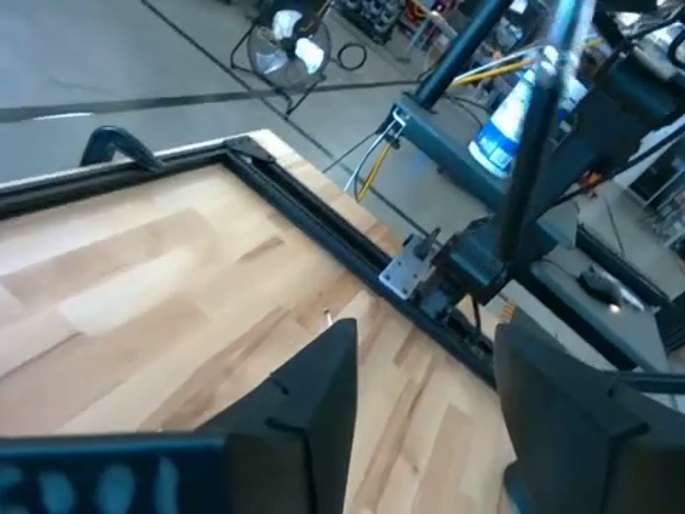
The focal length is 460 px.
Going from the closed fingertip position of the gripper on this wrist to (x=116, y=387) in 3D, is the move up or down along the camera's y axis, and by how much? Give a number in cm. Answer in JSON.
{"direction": "down", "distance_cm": 8.2}

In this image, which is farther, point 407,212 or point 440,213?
point 440,213

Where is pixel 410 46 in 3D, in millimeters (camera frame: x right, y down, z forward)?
(753, -2313, 5030)

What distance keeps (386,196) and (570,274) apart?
2000mm

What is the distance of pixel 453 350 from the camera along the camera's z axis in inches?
24.79

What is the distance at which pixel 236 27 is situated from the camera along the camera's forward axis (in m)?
3.664

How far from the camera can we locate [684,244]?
411.6 cm

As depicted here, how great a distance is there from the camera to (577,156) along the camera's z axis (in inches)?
17.56

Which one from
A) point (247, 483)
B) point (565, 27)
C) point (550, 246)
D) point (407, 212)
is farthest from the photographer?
point (407, 212)

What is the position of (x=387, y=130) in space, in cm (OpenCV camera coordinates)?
(10.0, -27.4, 100.2)

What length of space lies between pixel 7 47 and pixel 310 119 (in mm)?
1624

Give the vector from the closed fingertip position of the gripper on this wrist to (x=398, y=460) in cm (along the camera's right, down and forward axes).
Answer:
(3.6, 18.5, 35.1)

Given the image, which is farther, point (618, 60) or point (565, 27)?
point (618, 60)

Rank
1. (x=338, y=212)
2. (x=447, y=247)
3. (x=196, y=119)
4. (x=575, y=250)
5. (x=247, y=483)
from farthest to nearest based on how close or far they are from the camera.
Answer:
(x=196, y=119) > (x=575, y=250) > (x=338, y=212) > (x=447, y=247) > (x=247, y=483)

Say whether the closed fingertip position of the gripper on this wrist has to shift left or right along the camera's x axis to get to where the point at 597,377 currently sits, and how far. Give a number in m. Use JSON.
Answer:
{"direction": "right", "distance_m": 0.021}

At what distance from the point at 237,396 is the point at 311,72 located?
9.711 feet

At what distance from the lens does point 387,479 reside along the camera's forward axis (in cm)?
43.7

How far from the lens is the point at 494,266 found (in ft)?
1.809

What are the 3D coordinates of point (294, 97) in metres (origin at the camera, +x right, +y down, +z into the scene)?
(-0.321, -1.101, 3.255)

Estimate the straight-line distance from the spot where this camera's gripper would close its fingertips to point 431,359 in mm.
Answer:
520

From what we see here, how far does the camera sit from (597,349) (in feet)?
2.828

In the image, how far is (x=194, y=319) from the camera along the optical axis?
462 millimetres

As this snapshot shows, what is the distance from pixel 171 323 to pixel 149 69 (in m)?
2.511

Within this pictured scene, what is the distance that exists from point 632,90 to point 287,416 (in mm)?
464

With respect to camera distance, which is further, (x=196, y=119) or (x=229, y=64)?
(x=229, y=64)

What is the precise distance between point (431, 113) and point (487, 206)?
0.766 ft

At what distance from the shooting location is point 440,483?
0.463 m
